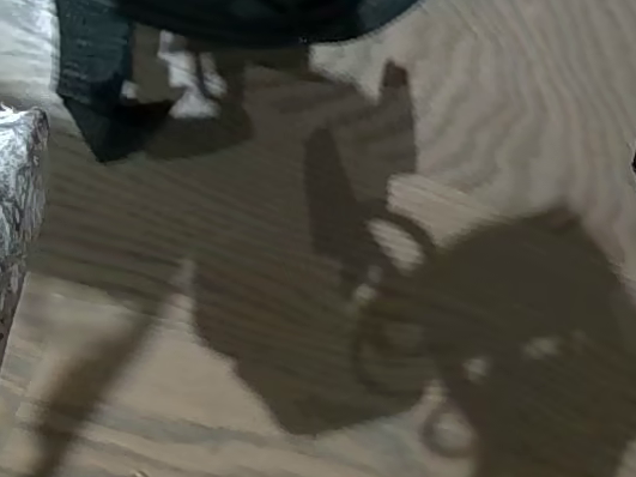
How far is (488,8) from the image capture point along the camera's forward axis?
384mm

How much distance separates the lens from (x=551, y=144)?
1.358 ft

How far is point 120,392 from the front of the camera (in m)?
0.41

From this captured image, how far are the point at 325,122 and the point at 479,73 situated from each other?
83 mm

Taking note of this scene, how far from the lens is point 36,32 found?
0.35m

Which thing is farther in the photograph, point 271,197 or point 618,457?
point 618,457

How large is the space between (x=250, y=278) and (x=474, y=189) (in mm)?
128

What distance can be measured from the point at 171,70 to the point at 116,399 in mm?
179

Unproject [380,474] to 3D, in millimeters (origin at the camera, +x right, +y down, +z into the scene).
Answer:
(36, 137, 460)

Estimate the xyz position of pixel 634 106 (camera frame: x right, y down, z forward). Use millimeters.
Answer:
(169, -71, 416)

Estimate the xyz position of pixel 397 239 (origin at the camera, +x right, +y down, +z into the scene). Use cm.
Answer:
(4.2, 0.0, 41.6)

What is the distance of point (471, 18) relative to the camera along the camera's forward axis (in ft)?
1.26

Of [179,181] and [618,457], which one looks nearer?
[179,181]

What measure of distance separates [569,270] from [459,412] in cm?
10.3

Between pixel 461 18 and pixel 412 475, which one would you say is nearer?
pixel 461 18

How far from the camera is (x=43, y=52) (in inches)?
13.75

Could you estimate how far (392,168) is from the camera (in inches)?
15.84

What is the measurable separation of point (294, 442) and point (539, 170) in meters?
0.20

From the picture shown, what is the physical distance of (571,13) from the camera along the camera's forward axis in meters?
0.39

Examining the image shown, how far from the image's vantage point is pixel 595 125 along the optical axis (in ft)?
1.36

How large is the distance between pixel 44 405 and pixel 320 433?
15.2cm
